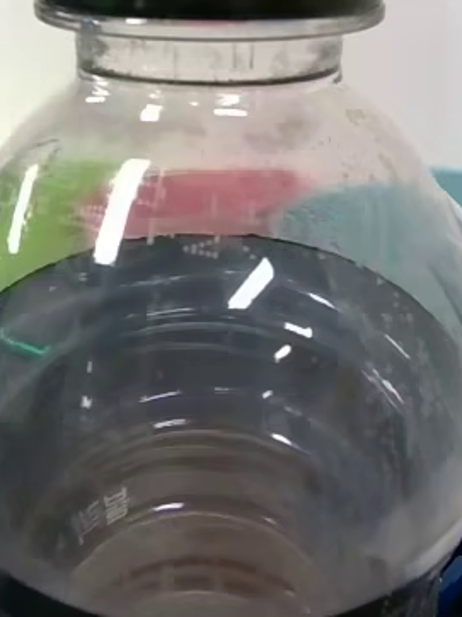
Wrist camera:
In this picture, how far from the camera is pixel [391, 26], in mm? Around 411 mm
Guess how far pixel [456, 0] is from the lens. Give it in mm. Around 385 mm
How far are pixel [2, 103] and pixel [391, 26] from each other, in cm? Around 42.3 cm
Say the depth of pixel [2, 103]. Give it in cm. Around 66.7 cm
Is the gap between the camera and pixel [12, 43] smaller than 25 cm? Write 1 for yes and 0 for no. 0
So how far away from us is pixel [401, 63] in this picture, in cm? Around 41.7 cm
